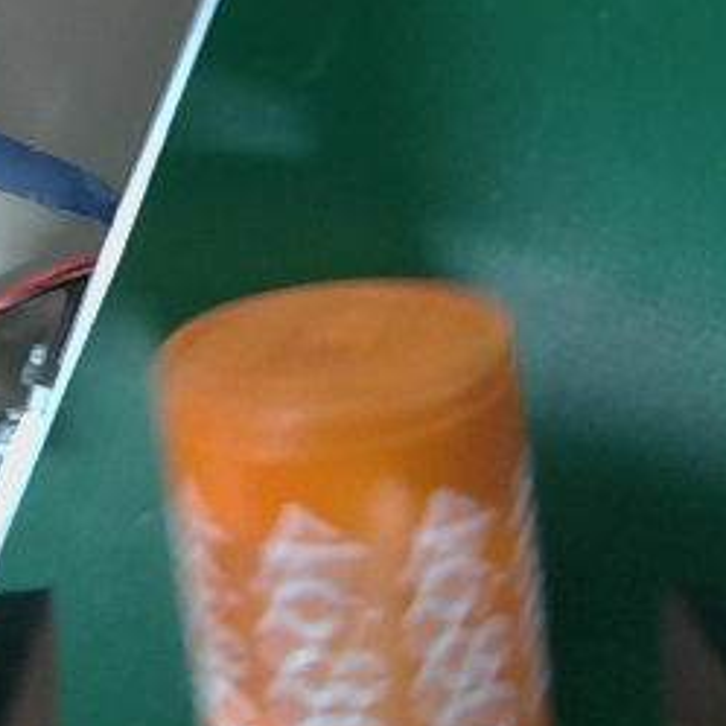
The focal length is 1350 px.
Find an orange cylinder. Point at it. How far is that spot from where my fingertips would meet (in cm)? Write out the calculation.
Where the fingertips would meet: pixel (352, 647), depth: about 16.0 cm
Orange cylinder: pixel (360, 567), depth: about 16.0 cm
Forward = object depth - fingertip depth = 16.0 - 16.0 = 0.0 cm
Right of the fingertips: about 0.1 cm
Down from the fingertips: about -1.0 cm
Straight-line distance = sqrt(forward^2 + right^2 + down^2) = sqrt(0.0^2 + 0.1^2 + (-1.0)^2) = 1.0 cm
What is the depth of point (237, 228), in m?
0.204
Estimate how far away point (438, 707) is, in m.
0.164
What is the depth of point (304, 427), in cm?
15.9
